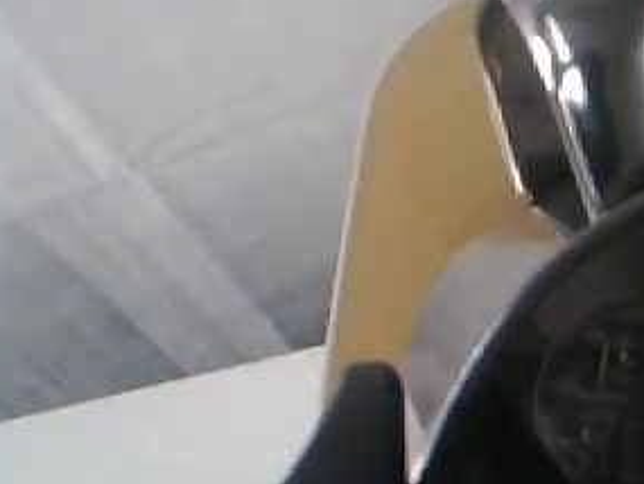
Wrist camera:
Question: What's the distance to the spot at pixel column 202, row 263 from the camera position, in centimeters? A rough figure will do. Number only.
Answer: 54

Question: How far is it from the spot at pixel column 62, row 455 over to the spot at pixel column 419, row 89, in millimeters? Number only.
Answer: 236

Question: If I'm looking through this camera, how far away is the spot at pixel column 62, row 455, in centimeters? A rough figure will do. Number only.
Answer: 48

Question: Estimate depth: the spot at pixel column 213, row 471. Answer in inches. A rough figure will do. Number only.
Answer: 18

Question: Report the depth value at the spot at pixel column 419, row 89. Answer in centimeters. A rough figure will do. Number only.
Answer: 34

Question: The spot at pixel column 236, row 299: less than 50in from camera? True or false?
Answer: True

